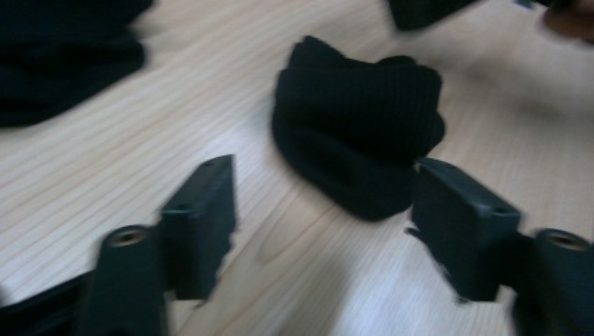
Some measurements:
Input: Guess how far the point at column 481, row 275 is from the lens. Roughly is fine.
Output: 7 centimetres
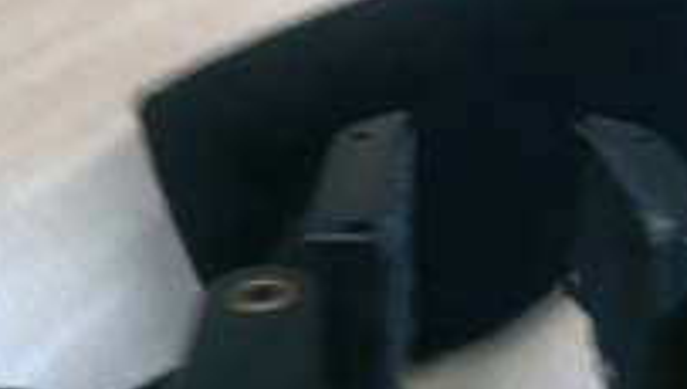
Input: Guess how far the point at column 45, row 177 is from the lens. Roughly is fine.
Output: 16 centimetres
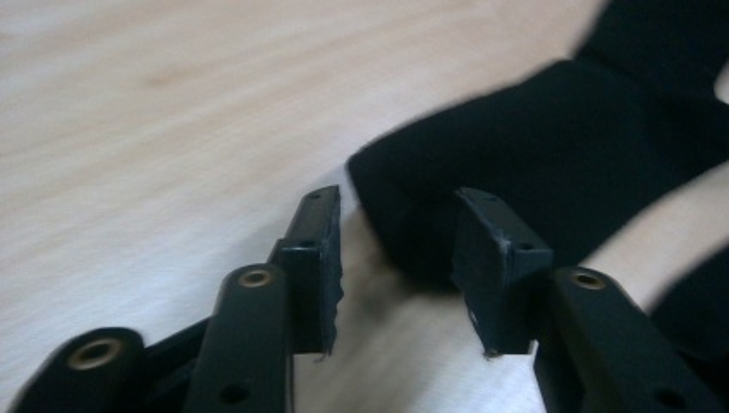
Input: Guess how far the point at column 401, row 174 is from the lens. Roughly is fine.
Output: 13 centimetres
